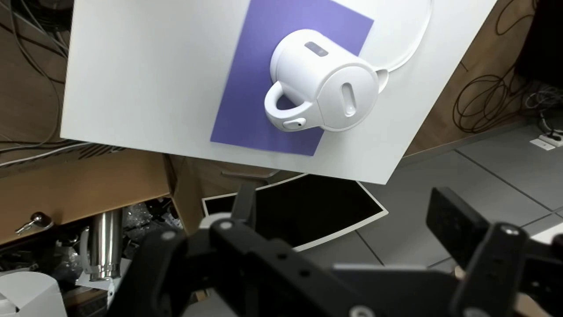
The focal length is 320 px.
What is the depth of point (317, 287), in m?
0.08
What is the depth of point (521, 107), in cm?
219.7
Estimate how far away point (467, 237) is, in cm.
12.8
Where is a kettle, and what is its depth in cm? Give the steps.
Position in the image: (303, 66)
Edge pixels: (295, 131), (341, 47)
Apparent span = sqrt((341 - 295)^2 + (131 - 47)^2) = 96 px
True span: about 15.4 cm
Distance = focal length * true span / apparent span = 320 * 15.4 / 96 = 51.3 cm
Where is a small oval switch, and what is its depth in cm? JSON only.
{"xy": [294, 123], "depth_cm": 50.8}
